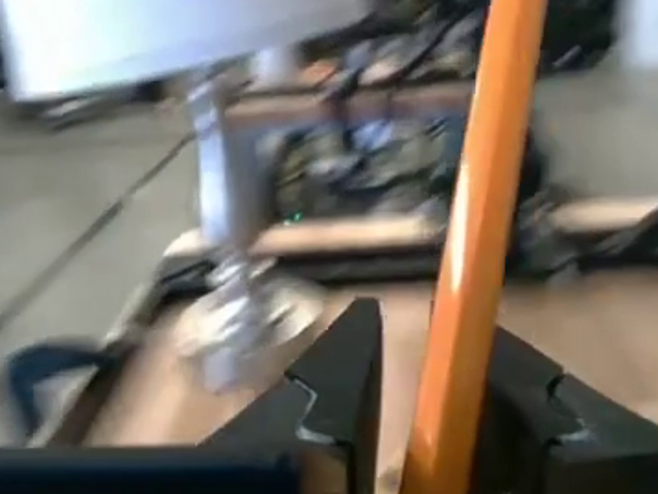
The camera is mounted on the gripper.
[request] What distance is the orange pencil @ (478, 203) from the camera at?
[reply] 0.07 m
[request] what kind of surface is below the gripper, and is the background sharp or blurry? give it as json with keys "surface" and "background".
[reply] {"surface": "light brown, wood-like tabletop", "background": "blurry"}
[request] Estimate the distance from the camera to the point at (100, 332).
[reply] 2.34 m
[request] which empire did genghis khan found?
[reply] the mongol empire
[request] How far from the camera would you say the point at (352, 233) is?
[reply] 0.74 m
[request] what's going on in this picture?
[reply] a dark gripper is holding a long, shiny orange stick upright, with a blurry, cluttered workspace behind it.
